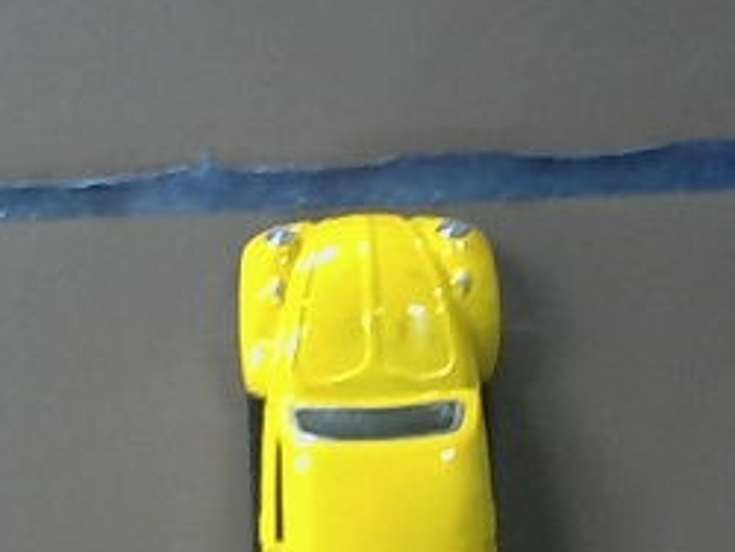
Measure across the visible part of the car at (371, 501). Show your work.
Real span ~ 4.3 cm
Opposite edges: (255, 504), (493, 498)
Apparent span = sqrt((493 - 255)**2 + (504 - 498)**2) = 238 px
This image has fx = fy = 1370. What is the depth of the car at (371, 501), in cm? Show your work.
Depth = focal length * real span / apparent span = 1370 * 4.3 / 238 = 24.8 cm
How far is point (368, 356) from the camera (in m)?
0.240
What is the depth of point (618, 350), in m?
0.267
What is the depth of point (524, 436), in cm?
26.8
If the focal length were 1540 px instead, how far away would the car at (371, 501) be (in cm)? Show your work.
Depth = focal length * real span / apparent span = 1540 * 4.3 / 238 = 27.8 cm
